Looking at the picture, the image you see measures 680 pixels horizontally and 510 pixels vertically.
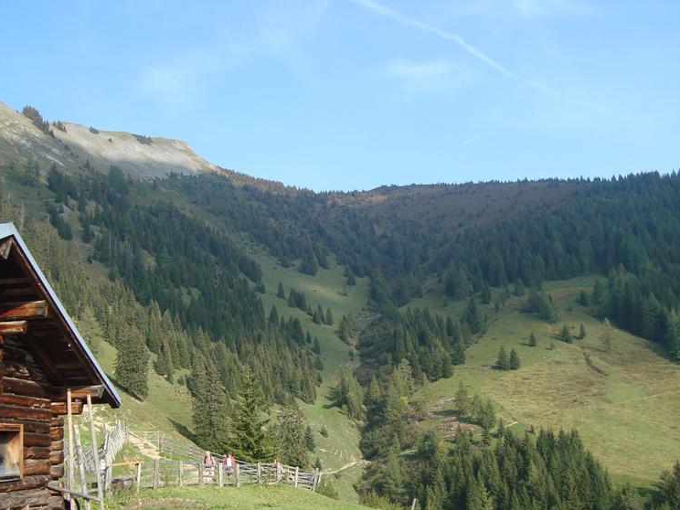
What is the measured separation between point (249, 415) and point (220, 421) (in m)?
24.2

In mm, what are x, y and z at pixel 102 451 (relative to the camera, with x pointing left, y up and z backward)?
(16341, -13571, -45680)

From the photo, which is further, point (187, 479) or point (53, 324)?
point (187, 479)

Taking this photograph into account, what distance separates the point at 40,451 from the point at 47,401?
111 cm

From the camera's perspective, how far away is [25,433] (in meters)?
14.4

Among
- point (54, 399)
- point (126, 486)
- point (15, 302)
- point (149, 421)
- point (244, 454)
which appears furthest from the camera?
point (149, 421)

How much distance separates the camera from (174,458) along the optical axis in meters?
55.9

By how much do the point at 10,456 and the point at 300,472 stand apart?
3979 centimetres

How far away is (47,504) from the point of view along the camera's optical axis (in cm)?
1460

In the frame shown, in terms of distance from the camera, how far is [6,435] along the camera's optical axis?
13929mm

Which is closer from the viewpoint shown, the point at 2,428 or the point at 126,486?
the point at 2,428

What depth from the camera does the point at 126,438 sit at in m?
55.9

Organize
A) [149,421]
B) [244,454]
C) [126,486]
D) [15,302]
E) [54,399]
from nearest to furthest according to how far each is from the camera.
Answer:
[15,302], [54,399], [126,486], [244,454], [149,421]

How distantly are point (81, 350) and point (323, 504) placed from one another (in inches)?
1192

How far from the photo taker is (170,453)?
55.6 m

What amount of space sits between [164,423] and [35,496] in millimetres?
65651

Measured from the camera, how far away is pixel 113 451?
4863 cm

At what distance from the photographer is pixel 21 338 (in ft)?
47.4

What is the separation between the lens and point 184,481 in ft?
125

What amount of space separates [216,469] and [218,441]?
3094cm

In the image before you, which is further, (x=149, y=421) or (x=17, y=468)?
(x=149, y=421)

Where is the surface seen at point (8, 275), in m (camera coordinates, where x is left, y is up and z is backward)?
(6.32, -0.40, -12.66)

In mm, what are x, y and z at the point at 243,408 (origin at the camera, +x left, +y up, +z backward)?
(8103, -12853, -55915)
